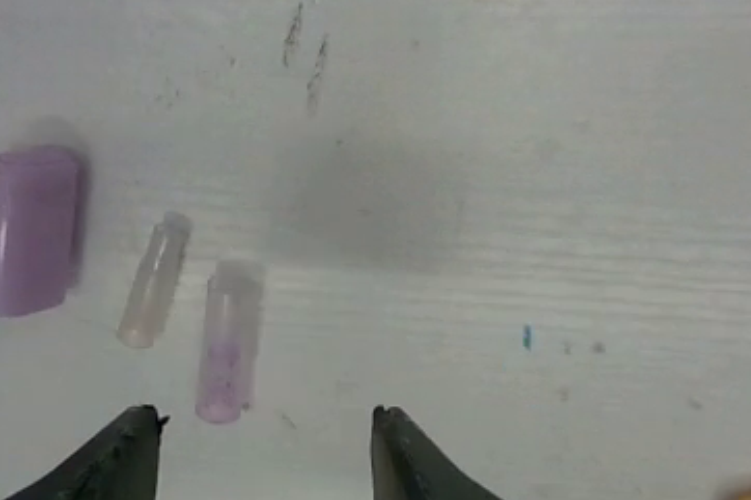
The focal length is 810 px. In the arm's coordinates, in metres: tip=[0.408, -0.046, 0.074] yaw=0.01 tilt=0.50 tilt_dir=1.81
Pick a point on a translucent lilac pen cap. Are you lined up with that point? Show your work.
Translucent lilac pen cap: at (231, 339)
Going straight down, the gripper lands at: (317, 283)
Offset right in the picture ≈ -0.023 m
Offset up in the picture ≈ -0.018 m
Picture right, in the arm's axes = (cos(yaw), sin(yaw)) = (cos(0.01), sin(0.01)) = (1.000, 0.010)
Picture up, in the arm's axes = (-sin(yaw), cos(yaw)) = (-0.010, 1.000)
Move = offset right · picture right + offset up · picture up = -0.023 · (1.000, 0.010) + (-0.018) · (-0.010, 1.000) = (-0.023, -0.018) m
Goal = tip + move = (0.408, -0.046) + (-0.023, -0.018) = (0.385, -0.064) m
Length of the move = √((-0.023)² + (-0.018)²) = 0.029 m
Lined up (within 0.02 m)? 0.029 ≥ 0.02, so no
